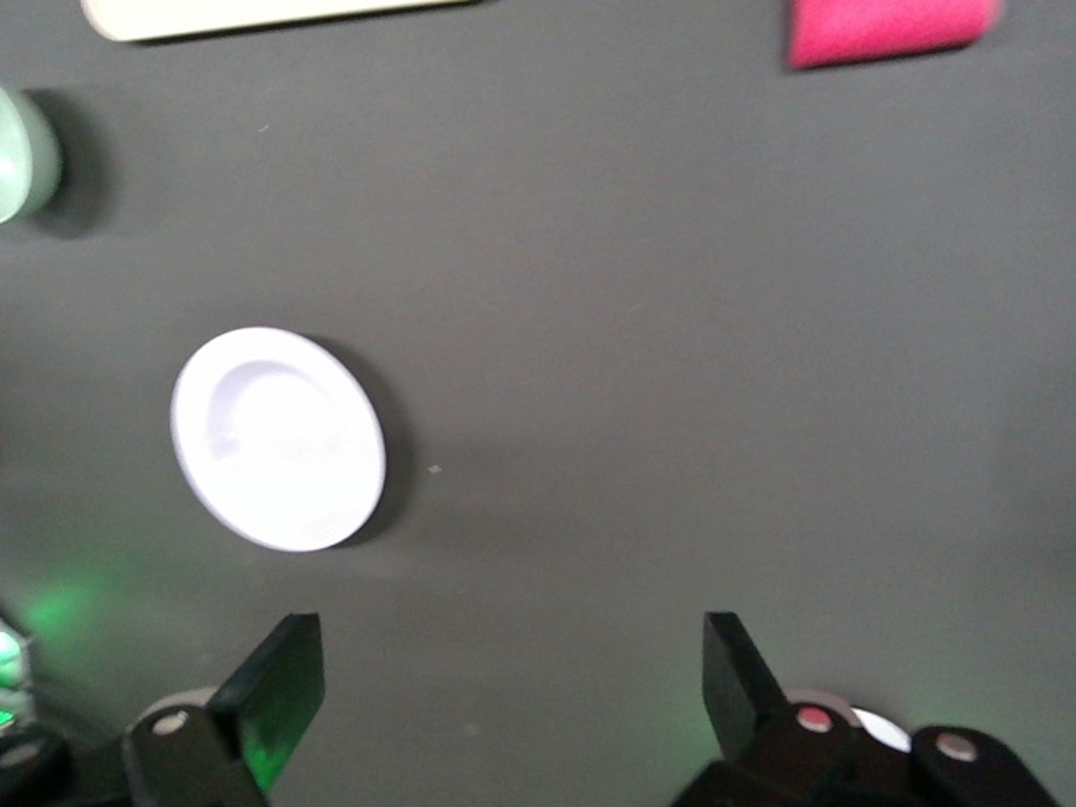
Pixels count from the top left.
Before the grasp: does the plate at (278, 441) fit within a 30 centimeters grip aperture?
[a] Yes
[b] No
a
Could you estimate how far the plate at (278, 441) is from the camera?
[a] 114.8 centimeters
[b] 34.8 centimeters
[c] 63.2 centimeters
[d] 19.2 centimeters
c
